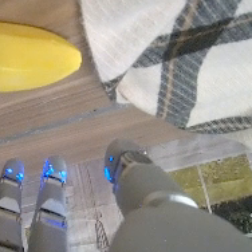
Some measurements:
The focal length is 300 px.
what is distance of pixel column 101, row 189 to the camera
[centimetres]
58 centimetres
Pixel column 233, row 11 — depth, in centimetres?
23 centimetres
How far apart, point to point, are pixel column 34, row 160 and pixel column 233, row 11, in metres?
0.33 metres
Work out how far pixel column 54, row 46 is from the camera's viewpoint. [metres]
0.17 metres
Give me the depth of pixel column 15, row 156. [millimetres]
418 millimetres
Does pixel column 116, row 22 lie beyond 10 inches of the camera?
no
